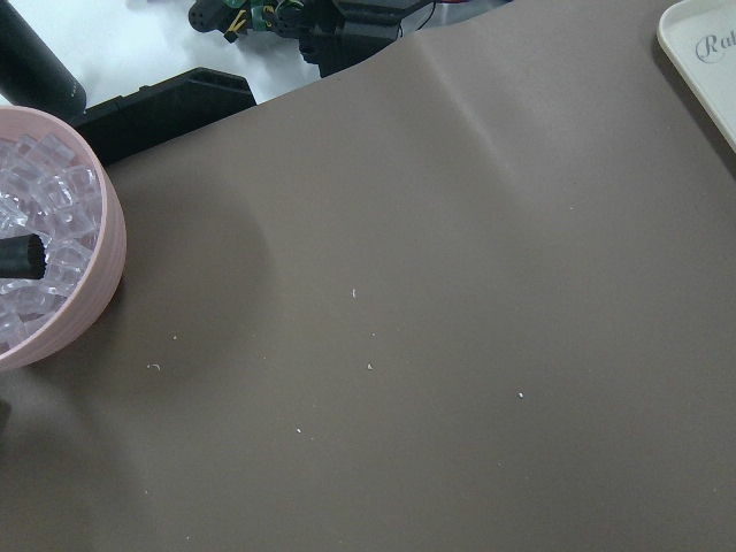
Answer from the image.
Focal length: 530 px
(1) depth check: point (85, 216) vs point (120, 198), which is farther
Solution: point (120, 198)
(2) Tell me which of point (135, 278) and point (504, 534) sits nearer to the lens.
Solution: point (504, 534)
(3) Depth reading at point (230, 464) in millimetres?
Solution: about 393 mm
(4) What's the z-distance of point (659, 404) from the camera in millimetres?
Solution: about 388 mm
(5) How far away does point (43, 516) sit from the point where this was shot in millimetres?
Solution: about 389 mm
(6) Distance between point (659, 404) and point (85, 216) please
I need it in millimetres.
Solution: about 447 mm
